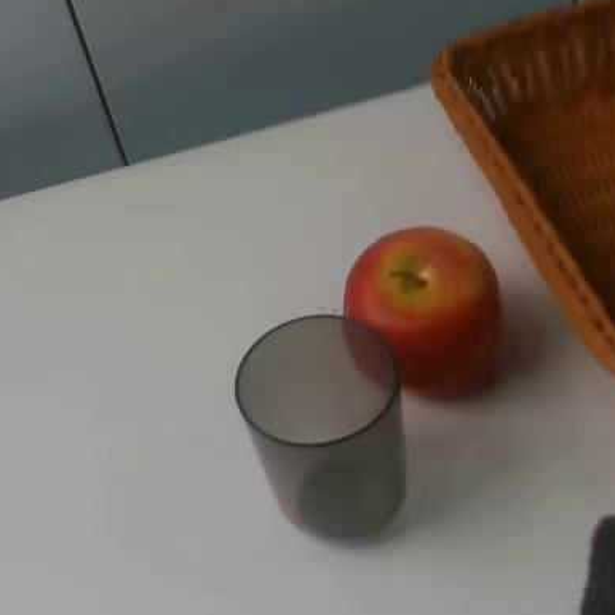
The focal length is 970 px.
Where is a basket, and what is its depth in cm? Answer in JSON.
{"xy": [612, 162], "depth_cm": 58.7}
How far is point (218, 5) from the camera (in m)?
0.685
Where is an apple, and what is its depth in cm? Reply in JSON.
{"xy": [424, 305], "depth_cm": 46.1}
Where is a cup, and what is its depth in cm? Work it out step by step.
Location: (323, 422)
Opposite edges: (311, 315), (329, 538)
Apparent span = √((329 - 311)² + (538 - 315)²) = 224 px
True span ≈ 10.6 cm
Depth = focal length × true span / apparent span = 970 × 10.6 / 224 = 45.9 cm
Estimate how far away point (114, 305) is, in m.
0.598
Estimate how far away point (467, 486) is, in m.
0.466
